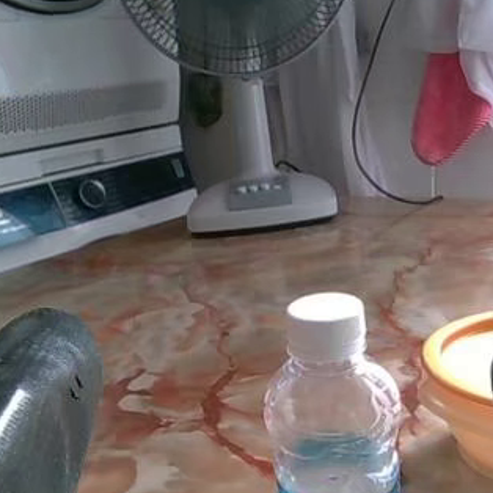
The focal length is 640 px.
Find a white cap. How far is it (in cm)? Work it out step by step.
Pixel: (325, 327)
Opposite edges: (288, 327), (365, 327)
Size in pixels = 365 - 288 = 77 px
Actual size ≈ 2.8 cm
Depth = focal length · actual size / size in pixels = 640 · 2.8 / 77 = 23.3 cm
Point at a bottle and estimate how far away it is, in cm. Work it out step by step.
Pixel: (333, 402)
Opposite edges: (276, 457), (396, 456)
Size in pixels = √((396 - 276)² + (457 - 456)²) = 120 px
Actual size ≈ 4.7 cm
Depth = focal length · actual size / size in pixels = 640 · 4.7 / 120 = 25.1 cm
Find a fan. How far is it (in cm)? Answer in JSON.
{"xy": [231, 14], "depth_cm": 93.0}
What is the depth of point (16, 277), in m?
0.884
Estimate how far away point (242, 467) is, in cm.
39.0
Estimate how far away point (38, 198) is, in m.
1.092
